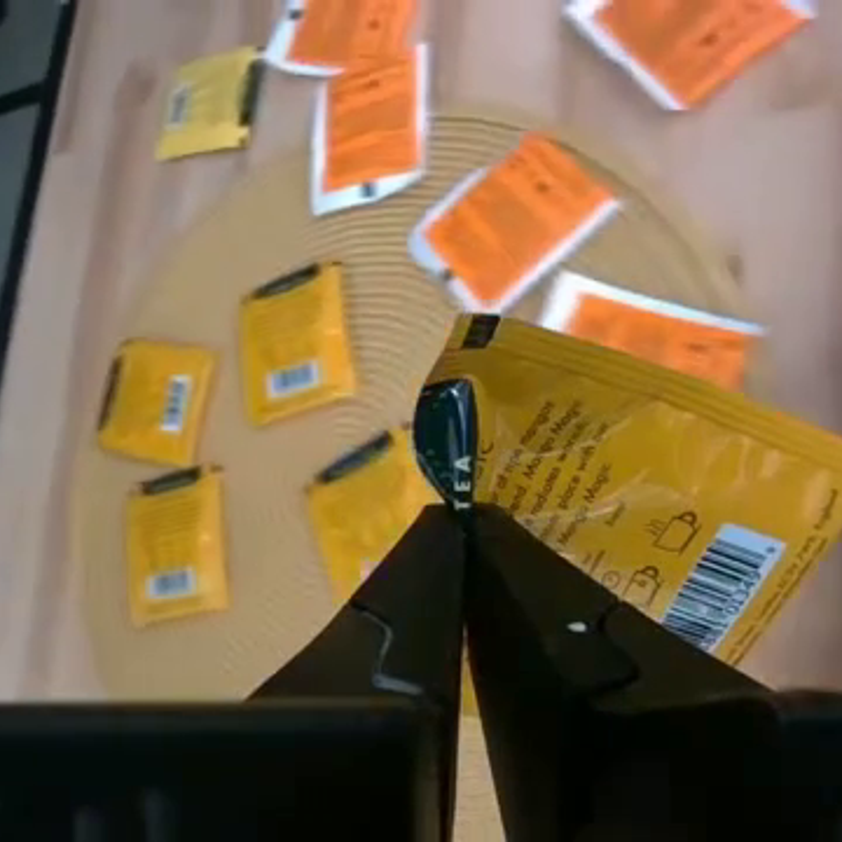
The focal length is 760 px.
Which side of the orange-red packet located at (529, 206), left or right from the camera's view, is farther from the yellow tea packet located at (176, 525) for a hand to reach in? -> Right
If the gripper is at the image centre, which way, left or right, must it move in the image to reach the yellow tea packet located at (176, 525)? -> Left
